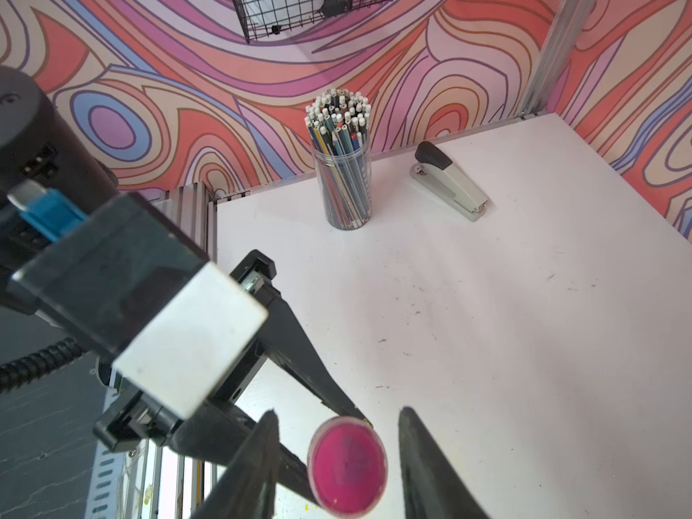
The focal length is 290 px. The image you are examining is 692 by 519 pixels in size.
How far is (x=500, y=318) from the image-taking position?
405 millimetres

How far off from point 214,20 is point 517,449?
652mm

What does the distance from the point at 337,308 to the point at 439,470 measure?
368 mm

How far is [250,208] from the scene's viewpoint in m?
0.55

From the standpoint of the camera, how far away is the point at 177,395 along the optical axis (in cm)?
6.6

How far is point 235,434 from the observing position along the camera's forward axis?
0.12m

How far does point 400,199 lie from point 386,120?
184 millimetres

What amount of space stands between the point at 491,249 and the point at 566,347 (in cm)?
15.4

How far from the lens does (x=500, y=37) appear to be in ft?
1.74

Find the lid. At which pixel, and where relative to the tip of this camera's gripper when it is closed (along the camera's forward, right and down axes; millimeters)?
[347, 466], offset (20, 2, 26)

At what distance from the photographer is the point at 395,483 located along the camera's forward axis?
0.32 meters

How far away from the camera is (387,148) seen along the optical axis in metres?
0.65

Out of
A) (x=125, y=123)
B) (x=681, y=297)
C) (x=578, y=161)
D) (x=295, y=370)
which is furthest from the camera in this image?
(x=578, y=161)

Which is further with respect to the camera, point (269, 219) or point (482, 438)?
point (269, 219)

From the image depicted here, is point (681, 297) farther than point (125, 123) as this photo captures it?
No

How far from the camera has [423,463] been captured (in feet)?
0.23

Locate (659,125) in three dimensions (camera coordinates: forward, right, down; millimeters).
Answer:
(453, 479, -191)

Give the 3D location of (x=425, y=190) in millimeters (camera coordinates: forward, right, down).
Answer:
(533, 144, -118)
